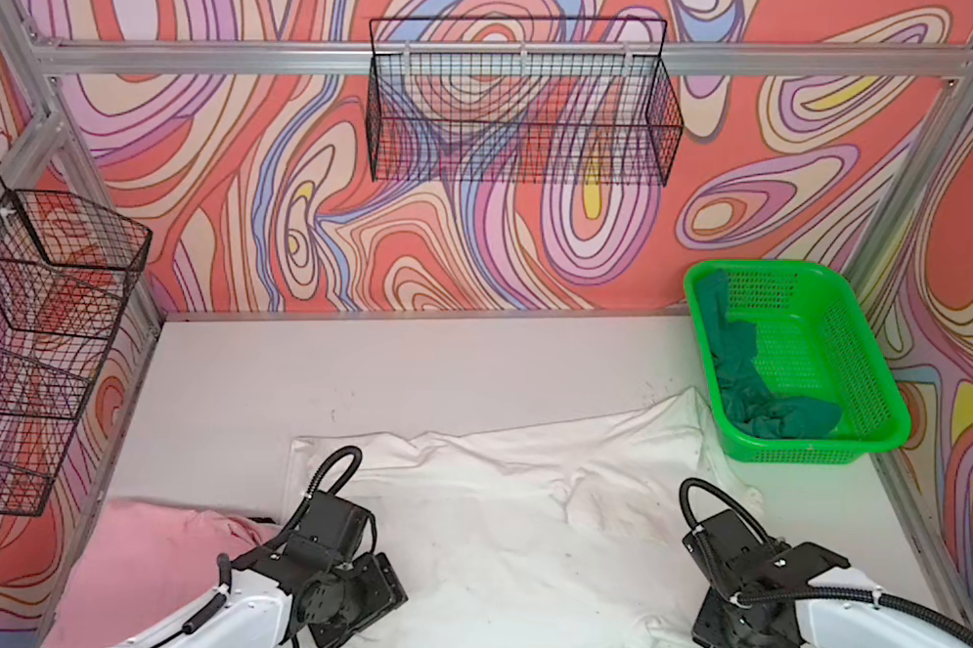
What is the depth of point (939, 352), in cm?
102.3
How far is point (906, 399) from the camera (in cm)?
110.4
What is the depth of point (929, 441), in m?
1.043
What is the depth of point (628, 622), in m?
0.867
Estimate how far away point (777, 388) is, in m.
1.141
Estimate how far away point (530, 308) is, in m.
1.281
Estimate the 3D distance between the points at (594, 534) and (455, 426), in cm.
25.9
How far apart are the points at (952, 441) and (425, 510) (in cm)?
73.8
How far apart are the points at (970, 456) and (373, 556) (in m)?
0.797
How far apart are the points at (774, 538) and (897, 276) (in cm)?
56.4
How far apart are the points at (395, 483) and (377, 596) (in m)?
0.254
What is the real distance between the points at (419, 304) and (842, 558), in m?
0.825
